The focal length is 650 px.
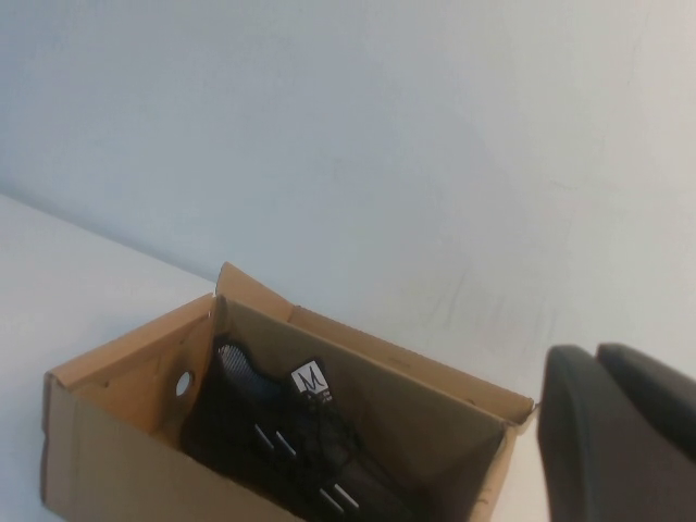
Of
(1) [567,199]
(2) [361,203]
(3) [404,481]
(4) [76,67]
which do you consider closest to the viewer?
(3) [404,481]

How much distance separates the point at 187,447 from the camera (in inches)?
24.56

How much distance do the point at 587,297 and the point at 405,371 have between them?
0.229m

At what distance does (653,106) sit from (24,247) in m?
0.834

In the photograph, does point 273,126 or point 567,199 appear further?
point 273,126

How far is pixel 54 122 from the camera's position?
1027mm

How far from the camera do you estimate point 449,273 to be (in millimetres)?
819

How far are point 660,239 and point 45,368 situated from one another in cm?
66.9

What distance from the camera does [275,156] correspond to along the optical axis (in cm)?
87.5

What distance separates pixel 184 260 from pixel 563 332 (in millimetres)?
557

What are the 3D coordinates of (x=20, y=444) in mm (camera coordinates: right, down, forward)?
(-286, 158, 593)

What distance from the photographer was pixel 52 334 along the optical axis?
766 mm

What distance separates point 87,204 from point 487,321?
656mm

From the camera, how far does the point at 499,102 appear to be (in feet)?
2.403

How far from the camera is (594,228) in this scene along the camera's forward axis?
728 mm

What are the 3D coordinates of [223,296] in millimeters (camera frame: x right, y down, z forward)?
(-116, 28, 658)

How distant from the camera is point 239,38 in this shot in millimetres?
844

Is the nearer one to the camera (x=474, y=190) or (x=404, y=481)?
(x=404, y=481)

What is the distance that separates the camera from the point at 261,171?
0.893m

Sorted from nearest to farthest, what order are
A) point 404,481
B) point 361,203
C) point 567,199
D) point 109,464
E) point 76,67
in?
point 109,464 → point 404,481 → point 567,199 → point 361,203 → point 76,67

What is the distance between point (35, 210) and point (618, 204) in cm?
88.3

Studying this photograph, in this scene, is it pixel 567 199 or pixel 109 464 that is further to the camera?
pixel 567 199

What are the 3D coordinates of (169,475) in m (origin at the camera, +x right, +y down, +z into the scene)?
(-0.118, 0.144, 0.458)
